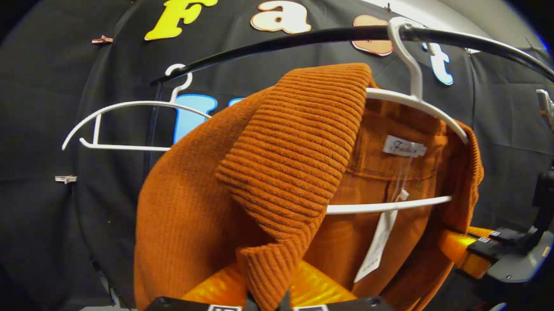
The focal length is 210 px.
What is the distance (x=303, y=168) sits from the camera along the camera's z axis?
0.246 ft

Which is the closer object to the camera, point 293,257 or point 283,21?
point 293,257

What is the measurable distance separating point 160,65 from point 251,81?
1.242 feet

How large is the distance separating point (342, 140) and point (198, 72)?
0.71 meters

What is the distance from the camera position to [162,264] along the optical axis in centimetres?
9.1

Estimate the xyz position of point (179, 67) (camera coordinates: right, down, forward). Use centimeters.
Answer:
(-18.0, -18.7, 31.7)

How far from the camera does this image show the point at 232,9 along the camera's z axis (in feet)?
2.10

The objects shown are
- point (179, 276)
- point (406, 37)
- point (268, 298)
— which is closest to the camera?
point (268, 298)

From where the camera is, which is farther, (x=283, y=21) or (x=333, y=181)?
(x=283, y=21)

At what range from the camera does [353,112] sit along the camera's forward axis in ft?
0.27

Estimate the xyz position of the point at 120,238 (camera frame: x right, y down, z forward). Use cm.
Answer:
(-67.1, 40.7, 61.9)

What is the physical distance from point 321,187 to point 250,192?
27mm

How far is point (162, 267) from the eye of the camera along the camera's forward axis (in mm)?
90

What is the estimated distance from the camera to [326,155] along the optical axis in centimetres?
7.7

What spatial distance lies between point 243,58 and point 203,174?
67.5 centimetres

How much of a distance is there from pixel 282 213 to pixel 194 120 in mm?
646

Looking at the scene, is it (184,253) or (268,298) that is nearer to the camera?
(268,298)

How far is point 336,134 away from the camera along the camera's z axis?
80 millimetres

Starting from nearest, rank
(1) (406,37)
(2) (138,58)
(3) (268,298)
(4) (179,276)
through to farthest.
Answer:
(3) (268,298)
(4) (179,276)
(1) (406,37)
(2) (138,58)

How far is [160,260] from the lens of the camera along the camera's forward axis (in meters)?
0.09

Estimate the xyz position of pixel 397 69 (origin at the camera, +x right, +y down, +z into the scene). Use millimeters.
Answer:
(475, -381, 631)

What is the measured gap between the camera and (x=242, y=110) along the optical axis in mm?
102
